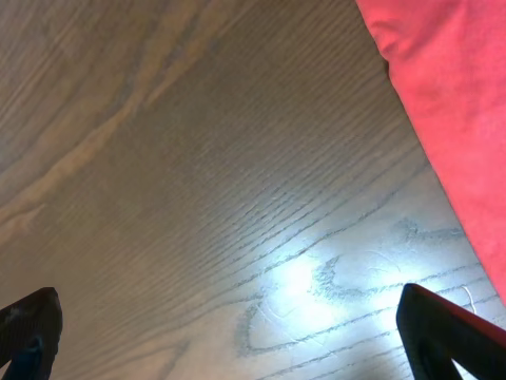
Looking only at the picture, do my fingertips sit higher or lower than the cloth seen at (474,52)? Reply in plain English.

The fingertips are lower in the picture.

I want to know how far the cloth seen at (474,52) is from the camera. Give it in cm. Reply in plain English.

It's 20.0 cm away.

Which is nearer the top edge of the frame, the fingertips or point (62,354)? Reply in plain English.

The fingertips are closer to the top edge than point (62,354).

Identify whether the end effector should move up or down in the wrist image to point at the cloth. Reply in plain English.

Camera frame says up.

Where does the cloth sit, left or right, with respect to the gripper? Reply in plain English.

Right for the cloth.

